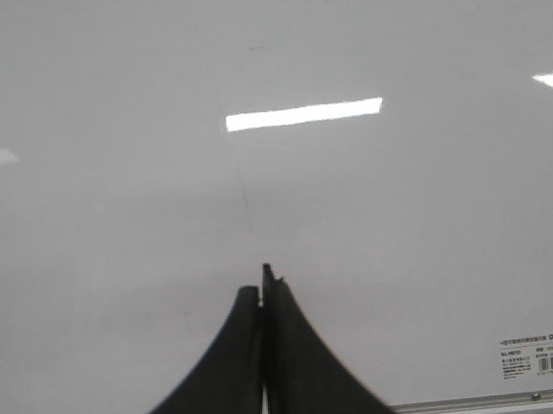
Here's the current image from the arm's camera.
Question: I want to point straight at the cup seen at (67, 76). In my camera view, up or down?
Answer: no cup in view

